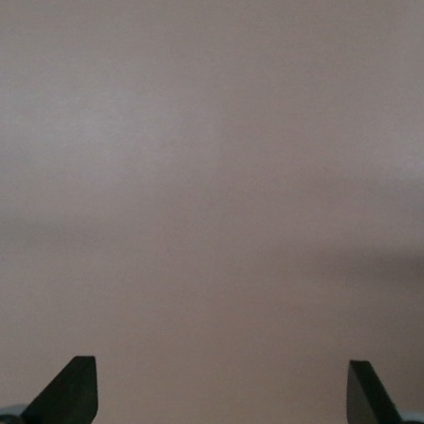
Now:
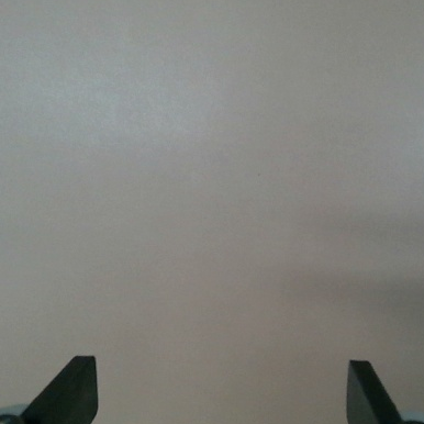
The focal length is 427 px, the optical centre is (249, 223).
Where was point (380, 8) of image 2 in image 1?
[286, 61]
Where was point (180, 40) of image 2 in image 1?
[68, 108]
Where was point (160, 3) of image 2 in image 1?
[43, 70]
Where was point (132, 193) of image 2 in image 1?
[30, 275]
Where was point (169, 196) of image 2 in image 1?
[70, 276]
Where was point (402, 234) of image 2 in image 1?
[329, 307]
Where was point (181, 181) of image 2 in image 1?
[82, 260]
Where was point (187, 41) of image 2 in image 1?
[75, 109]
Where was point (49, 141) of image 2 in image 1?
out of view
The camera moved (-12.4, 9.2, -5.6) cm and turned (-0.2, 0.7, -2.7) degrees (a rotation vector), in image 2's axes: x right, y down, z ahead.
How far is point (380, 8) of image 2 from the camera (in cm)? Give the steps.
Same point in image 1: (286, 61)
Lens distortion: small
With the camera's turn undone = (286, 61) rotated by (0.2, -0.7, 2.7) degrees = (288, 61)
Shift in x = 288 − 380 = -92 px
Pixels from centre = 288 − 249 = 39 px
Depth = (focal length × move right − pixels from centre × move ahead) ÷ shift = (427 × (-12.4) − 39 × (-5.6)) ÷ (-92) = (-5294.8 − (-218.4)) ÷ (-92) = -5076.4 ÷ (-92) = 55.2 cm
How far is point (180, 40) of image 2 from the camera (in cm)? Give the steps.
Same point in image 1: (68, 108)
Lens distortion: small
With the camera's turn undone = (68, 108) rotated by (0.2, -0.7, 2.7) degrees = (67, 97)
Shift in x = 67 − 180 = -113 px
Pixels from centre = 67 − 249 = -182 px
Depth = (focal length × move right − pixels from centre × move ahead) ÷ shift = (427 × (-12.4) − (-182) × (-5.6)) ÷ (-113) = (-5294.8 − 1019.2) ÷ (-113) = -6314 ÷ (-113) = 55.9 cm
